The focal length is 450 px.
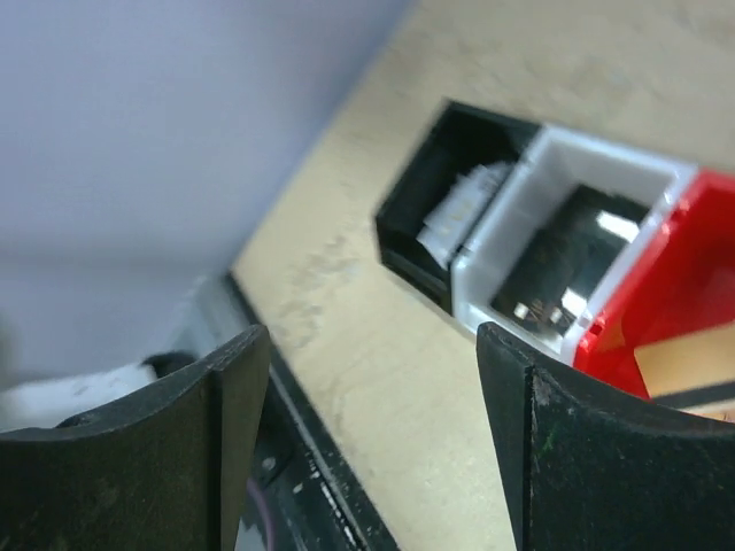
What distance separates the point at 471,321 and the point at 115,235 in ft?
1.86

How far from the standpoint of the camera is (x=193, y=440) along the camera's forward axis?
0.288 feet

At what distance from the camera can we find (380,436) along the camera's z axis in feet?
1.55

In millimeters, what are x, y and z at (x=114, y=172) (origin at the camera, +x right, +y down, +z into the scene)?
(-367, -153, 628)

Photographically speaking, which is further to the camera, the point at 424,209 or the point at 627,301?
the point at 424,209

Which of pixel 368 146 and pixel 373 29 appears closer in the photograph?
pixel 368 146

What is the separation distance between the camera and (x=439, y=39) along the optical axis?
23.79 inches

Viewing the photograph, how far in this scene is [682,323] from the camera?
1.070 feet

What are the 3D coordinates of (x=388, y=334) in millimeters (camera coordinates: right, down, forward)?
(15, 59, 507)

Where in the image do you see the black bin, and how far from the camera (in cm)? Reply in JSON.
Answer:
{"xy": [442, 184], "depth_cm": 48.1}

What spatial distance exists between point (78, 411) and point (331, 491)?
0.27 m

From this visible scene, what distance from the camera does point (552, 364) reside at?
103mm

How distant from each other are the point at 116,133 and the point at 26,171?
0.390ft

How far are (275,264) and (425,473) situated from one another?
15.28 inches

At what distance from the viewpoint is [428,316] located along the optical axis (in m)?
0.48

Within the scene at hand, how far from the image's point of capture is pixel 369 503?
1.503 ft

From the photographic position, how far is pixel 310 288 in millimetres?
617

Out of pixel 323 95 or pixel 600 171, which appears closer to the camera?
pixel 600 171
